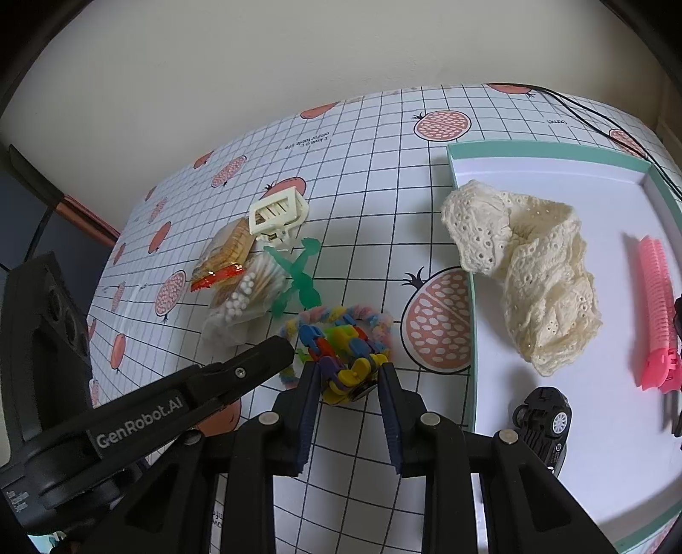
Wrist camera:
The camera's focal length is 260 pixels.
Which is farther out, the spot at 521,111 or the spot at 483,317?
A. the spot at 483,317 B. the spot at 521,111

B

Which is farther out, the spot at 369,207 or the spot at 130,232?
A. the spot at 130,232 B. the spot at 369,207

A

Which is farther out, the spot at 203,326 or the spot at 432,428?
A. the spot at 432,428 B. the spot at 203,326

B

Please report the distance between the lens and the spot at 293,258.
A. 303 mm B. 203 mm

B

